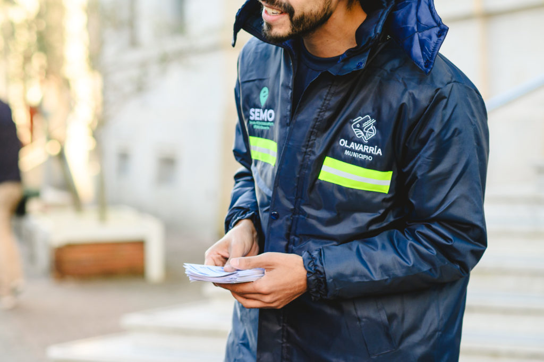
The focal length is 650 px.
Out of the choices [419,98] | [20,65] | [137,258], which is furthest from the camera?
[20,65]

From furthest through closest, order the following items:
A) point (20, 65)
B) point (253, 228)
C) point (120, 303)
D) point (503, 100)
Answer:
point (20, 65)
point (120, 303)
point (503, 100)
point (253, 228)

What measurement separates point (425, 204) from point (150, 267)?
20.8 ft

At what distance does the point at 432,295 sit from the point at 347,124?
1.70 ft

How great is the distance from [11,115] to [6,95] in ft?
33.0

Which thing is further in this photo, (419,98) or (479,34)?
(479,34)

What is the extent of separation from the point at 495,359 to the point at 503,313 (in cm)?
44

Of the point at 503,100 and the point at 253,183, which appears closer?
the point at 253,183

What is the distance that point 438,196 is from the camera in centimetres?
165

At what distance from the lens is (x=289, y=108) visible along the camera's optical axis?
1.85 meters

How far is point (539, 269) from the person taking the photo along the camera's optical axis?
13.9 feet

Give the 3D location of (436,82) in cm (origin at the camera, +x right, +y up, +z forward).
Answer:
(42, 25, 166)

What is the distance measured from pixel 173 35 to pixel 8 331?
519 centimetres

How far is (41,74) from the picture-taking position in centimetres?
962

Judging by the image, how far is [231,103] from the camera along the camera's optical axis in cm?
1019

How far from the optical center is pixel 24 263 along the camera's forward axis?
8.80 meters

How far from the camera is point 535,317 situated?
396cm

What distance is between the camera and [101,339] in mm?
4906

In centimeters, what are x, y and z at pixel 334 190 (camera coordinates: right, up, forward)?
(17, -2, 176)

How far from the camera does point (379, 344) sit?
1761 millimetres

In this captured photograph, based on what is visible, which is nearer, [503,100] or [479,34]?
[503,100]

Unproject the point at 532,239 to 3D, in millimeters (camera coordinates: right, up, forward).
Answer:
(1877, -421, 4668)

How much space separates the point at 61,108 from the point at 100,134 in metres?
1.27
